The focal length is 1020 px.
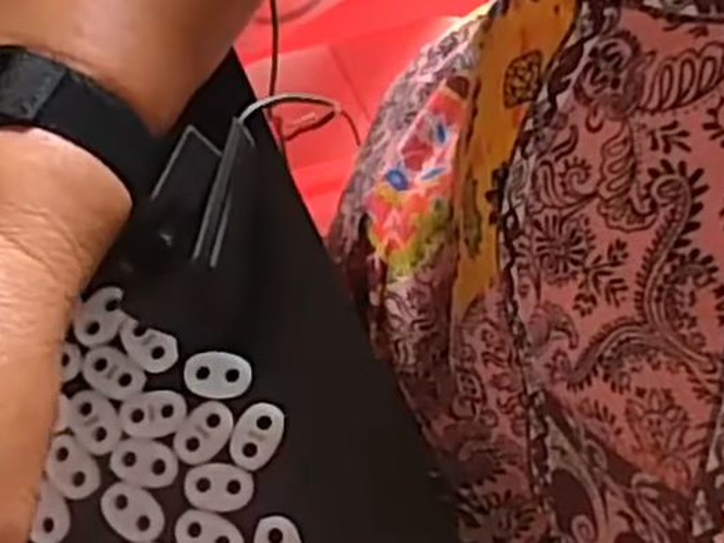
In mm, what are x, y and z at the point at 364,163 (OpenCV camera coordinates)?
(1, -49, 460)

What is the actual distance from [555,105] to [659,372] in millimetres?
72

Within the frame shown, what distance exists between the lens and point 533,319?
282 millimetres

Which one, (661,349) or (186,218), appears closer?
(661,349)

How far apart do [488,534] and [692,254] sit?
166 mm

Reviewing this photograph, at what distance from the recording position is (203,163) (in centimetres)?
29.6

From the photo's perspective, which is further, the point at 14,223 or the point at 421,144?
the point at 421,144

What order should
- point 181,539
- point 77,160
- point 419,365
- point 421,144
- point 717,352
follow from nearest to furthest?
point 717,352 → point 77,160 → point 181,539 → point 419,365 → point 421,144

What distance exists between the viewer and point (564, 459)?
313mm

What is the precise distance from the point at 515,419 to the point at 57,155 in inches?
6.44

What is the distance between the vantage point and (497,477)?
1.170ft

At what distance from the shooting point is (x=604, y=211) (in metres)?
0.254

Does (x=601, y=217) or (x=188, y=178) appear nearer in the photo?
(x=601, y=217)

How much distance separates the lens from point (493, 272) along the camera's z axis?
295 mm

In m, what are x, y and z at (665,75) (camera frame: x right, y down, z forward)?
(0.068, -0.044, 0.232)

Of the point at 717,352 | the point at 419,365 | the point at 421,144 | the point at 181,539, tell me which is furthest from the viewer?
the point at 421,144

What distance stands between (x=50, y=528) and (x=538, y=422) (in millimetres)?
162

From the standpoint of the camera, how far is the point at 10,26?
11.00 inches

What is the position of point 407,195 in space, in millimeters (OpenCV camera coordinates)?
(19, -31, 418)

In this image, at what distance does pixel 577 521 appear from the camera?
1.057 feet

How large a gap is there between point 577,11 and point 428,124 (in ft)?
0.547

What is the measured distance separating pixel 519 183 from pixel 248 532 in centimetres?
14.9

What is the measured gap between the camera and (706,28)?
22.5 centimetres
